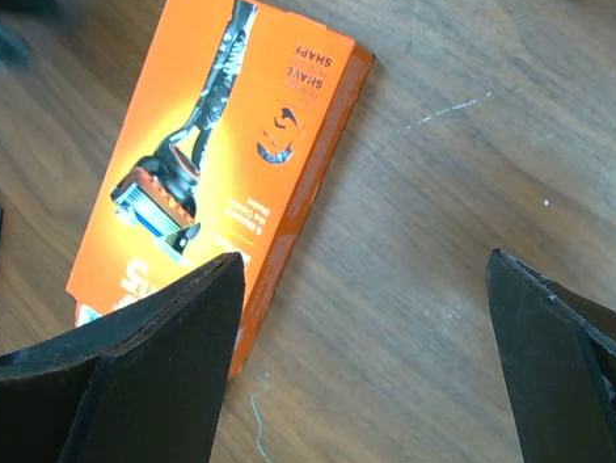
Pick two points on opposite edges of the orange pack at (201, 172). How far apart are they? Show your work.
True span ≈ 10.4 cm
Edges: (116, 142), (307, 211)
Apparent span = sqrt((307 - 116)^2 + (211 - 142)^2) = 203 px
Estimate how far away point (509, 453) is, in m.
0.23
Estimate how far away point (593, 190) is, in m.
0.21
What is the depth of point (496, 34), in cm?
22.0
